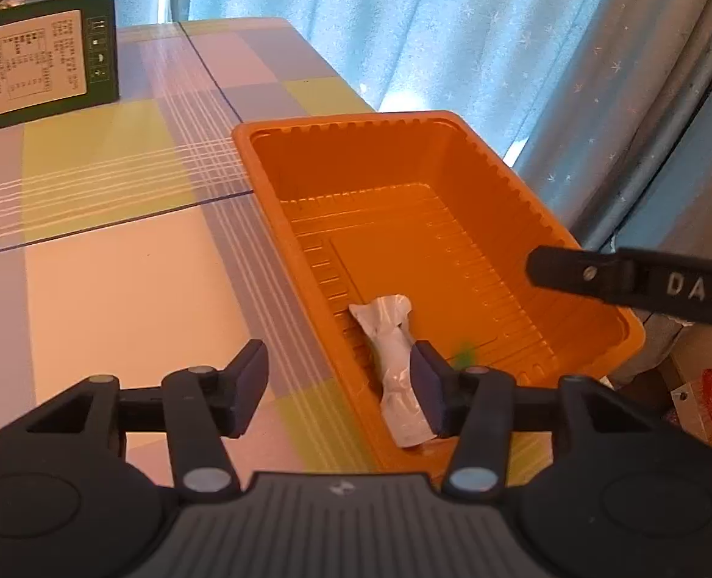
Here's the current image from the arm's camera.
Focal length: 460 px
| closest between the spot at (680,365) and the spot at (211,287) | spot at (211,287) |
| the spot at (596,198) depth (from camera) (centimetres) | 114 |
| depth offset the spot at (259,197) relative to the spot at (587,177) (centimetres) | -80 |
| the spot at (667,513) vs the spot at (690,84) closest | spot at (667,513) |
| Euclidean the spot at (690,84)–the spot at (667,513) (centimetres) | 119 |
